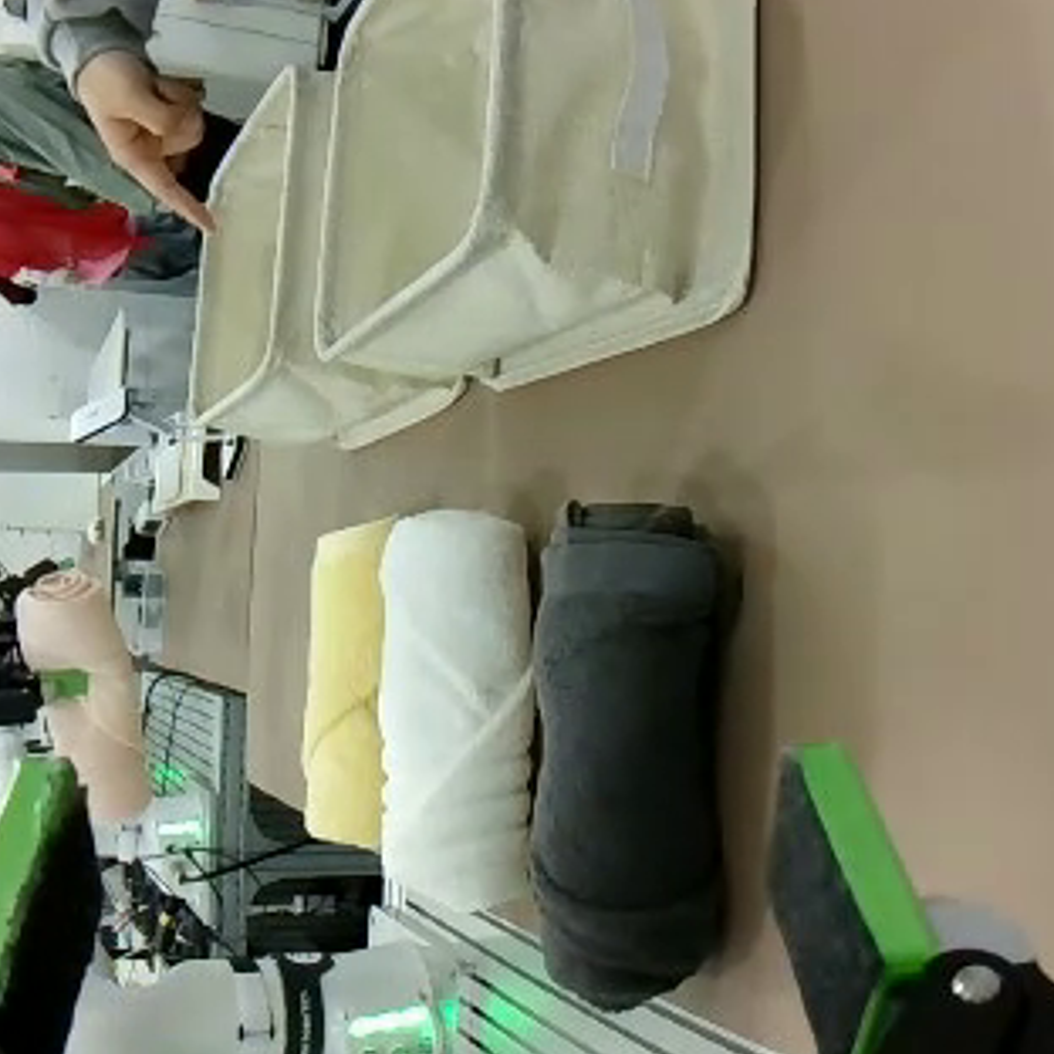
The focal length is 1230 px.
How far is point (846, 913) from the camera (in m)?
0.120
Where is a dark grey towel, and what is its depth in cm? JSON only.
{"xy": [630, 846], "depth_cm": 46.9}
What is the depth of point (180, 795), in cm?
238.4
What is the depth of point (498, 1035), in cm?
98.1
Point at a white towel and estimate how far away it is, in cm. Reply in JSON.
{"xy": [457, 694], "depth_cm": 64.0}
